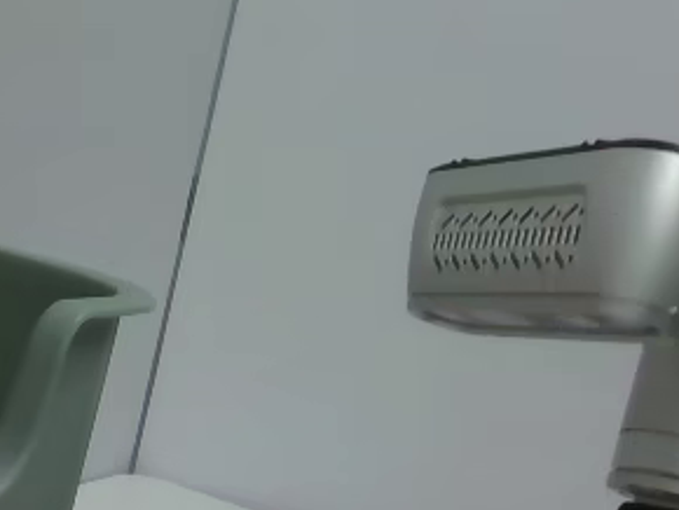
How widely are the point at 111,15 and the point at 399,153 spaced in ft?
0.685

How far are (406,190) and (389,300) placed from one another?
0.227 feet

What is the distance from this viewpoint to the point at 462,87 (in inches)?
34.84

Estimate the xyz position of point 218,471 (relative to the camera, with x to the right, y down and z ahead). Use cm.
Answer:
(-7.8, 14.1, 92.5)

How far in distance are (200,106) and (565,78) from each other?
0.225m

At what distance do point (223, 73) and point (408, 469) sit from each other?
27.9 centimetres

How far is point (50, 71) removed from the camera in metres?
0.740

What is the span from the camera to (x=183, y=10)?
0.863 meters

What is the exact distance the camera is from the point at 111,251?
33.32 inches

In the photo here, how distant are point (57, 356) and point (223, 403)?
0.642 m

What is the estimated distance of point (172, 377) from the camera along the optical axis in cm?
93.4

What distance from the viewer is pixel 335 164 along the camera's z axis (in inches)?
35.63

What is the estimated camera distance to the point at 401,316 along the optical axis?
2.936ft

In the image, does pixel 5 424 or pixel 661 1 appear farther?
pixel 661 1

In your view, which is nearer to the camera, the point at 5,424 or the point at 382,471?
the point at 5,424

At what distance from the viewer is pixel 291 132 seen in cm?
91.2

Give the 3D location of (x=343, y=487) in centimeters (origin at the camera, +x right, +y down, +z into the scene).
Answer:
(0.2, 14.7, 90.4)

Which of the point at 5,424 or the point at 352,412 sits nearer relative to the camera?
the point at 5,424

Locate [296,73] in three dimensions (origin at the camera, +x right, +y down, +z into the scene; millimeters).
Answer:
(-28, -116, 912)

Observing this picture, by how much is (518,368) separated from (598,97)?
6.60 inches

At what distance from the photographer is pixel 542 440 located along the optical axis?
34.41 inches
